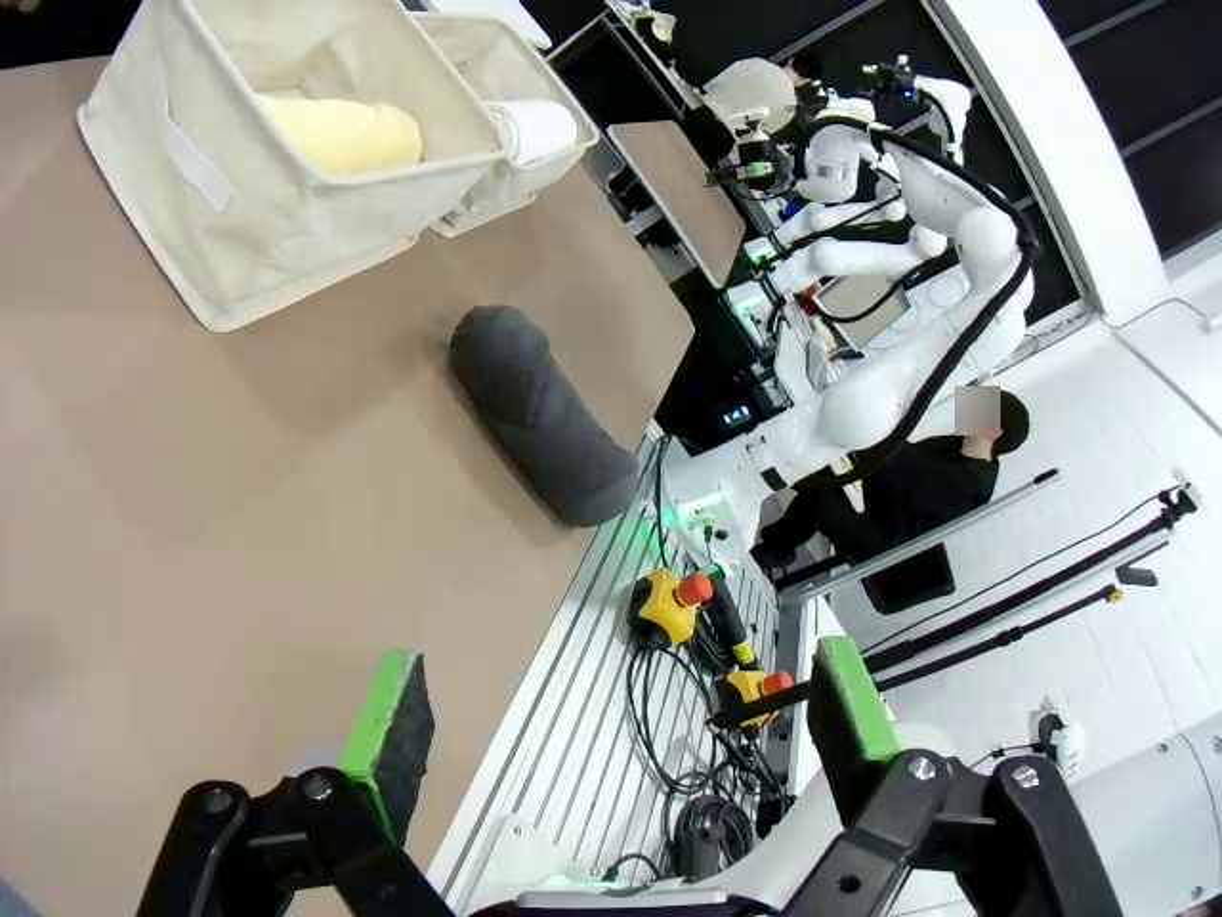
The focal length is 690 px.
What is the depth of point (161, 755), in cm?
25.5
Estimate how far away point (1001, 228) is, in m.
0.78
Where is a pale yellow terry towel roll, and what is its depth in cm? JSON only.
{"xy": [346, 138], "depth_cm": 46.5}
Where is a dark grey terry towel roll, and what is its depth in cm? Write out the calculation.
Position in the image: (583, 476)
Edges: (468, 314), (614, 515)
Size in the image = √((614 − 468)² + (515 − 314)²) = 248 px
Real size ≈ 20.8 cm
Depth = focal length × real size / size in the image = 690 × 20.8 / 248 = 57.9 cm
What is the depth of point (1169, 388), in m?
2.81
